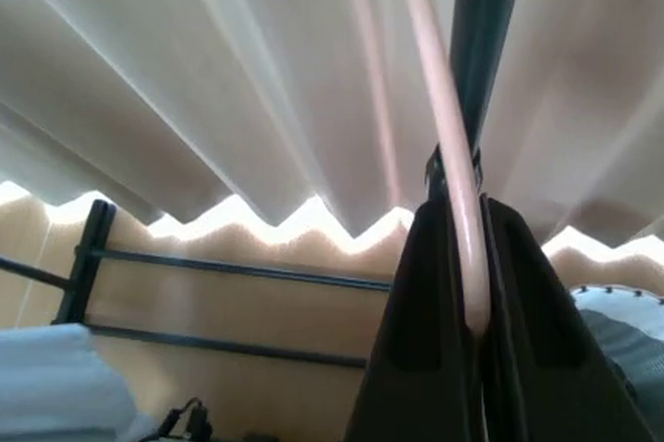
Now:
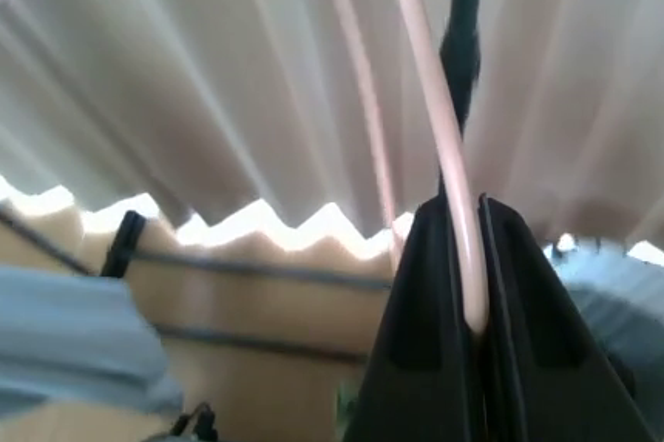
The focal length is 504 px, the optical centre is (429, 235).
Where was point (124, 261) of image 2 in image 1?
[95, 259]
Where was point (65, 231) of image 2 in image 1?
[28, 223]
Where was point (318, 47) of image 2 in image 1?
[286, 51]
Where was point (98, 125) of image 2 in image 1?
[40, 128]
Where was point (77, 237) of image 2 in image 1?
[42, 230]
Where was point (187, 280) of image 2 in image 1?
[164, 278]
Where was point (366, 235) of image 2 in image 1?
[354, 232]
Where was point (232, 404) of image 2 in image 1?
[222, 404]
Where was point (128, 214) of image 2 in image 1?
[96, 204]
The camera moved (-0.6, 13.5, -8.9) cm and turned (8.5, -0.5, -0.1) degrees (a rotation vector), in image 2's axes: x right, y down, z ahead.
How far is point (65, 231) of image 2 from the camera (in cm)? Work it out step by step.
Match in image 1: (28, 223)
Lens distortion: small
With the camera's turn undone = (28, 223) rotated by (-8.5, 0.5, 0.1) degrees = (32, 297)
Shift in y = 297 - 231 = 66 px
Pixels from centre = 297 - 235 = 62 px
Depth = (focal length * move down - pixels from centre * move ahead) / shift = (504 * 13.5 - 62 * (-8.9)) / 66 = (6804 - (-551.8)) / 66 = 7355.8 / 66 = 111.5 cm
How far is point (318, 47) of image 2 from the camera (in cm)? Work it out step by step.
Match in image 1: (286, 51)
Lens distortion: small
With the camera's turn undone = (286, 51) rotated by (-8.5, 0.5, 0.1) degrees = (297, 132)
Shift in y = 132 - 47 = 85 px
Pixels from centre = 132 - 235 = -103 px
Depth = (focal length * move down - pixels from centre * move ahead) / shift = (504 * 13.5 - (-103) * (-8.9)) / 85 = (6804 - 916.7) / 85 = 5887.3 / 85 = 69.3 cm
